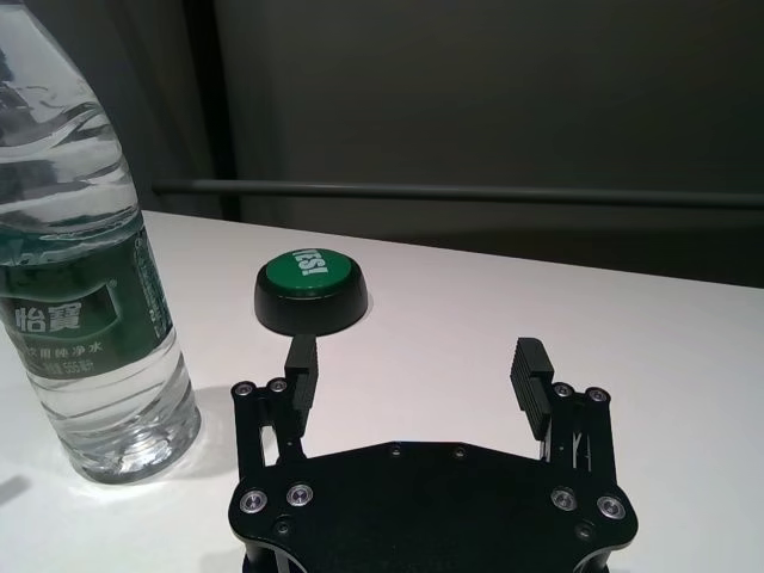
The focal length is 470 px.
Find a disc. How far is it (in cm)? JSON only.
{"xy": [312, 290], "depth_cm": 32.0}
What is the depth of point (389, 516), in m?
0.098
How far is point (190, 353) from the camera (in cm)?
31.6
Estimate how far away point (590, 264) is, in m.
0.883
